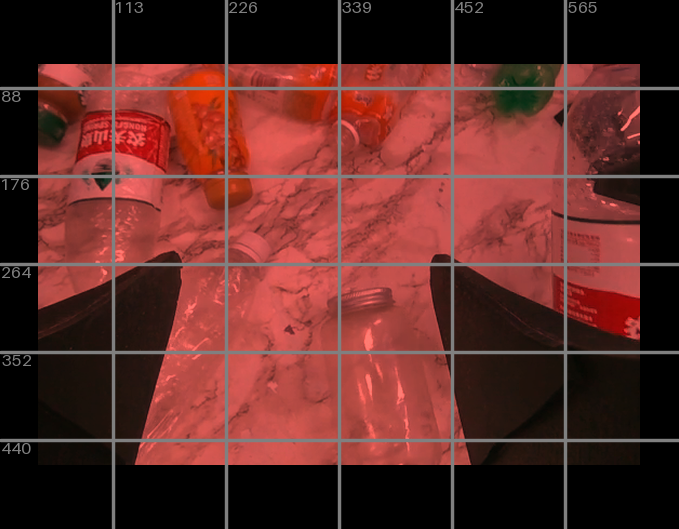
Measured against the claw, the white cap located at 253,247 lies left.
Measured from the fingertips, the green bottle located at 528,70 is 38.7 centimetres away.
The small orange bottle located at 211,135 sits 22.7 centimetres from the gripper's fingertips.
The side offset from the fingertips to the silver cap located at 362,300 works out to 3.5 centimetres right.
